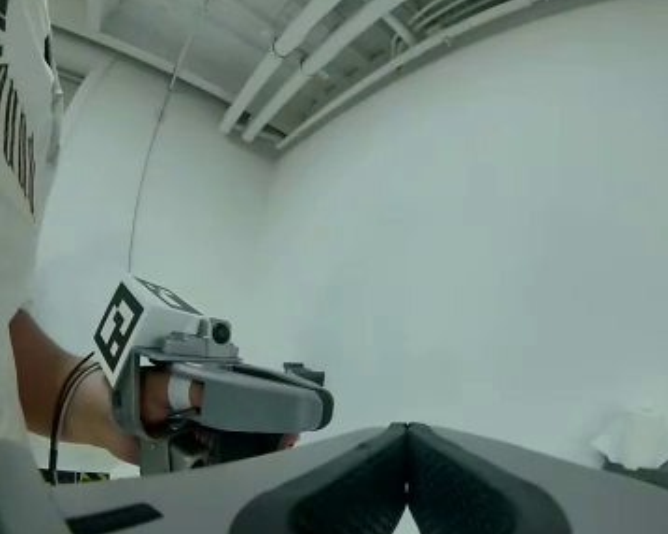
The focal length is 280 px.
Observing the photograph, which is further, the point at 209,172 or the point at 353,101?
the point at 209,172

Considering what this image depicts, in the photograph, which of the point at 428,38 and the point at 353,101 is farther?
the point at 353,101

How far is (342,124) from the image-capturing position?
1534mm

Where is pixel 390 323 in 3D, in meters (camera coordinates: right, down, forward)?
(0.180, 0.185, 0.886)

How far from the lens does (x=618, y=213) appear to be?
416 mm

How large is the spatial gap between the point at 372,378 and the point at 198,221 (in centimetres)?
160.6

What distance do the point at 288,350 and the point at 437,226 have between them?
0.939 meters

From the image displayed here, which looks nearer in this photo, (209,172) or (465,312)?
(465,312)

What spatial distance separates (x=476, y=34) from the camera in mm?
899

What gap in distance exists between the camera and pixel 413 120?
3.484 ft

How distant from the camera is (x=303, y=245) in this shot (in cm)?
149.5

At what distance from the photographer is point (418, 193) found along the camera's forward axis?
3.055ft

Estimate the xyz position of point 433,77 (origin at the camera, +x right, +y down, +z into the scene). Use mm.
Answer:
(383, -820, 1032)

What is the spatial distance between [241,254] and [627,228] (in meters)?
2.067

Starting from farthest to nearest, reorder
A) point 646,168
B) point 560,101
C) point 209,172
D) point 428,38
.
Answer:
1. point 209,172
2. point 428,38
3. point 560,101
4. point 646,168

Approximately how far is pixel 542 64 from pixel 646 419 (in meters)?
1.035

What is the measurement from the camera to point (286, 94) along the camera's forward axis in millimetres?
1553

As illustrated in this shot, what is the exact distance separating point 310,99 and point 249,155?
0.627m

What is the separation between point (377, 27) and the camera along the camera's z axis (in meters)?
1.369

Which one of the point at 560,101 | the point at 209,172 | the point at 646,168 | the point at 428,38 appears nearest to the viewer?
the point at 646,168

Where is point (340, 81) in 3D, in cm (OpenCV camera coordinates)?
(-0.7, -129.4, 181.4)

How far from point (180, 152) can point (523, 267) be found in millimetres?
2176

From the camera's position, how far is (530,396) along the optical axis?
0.486m
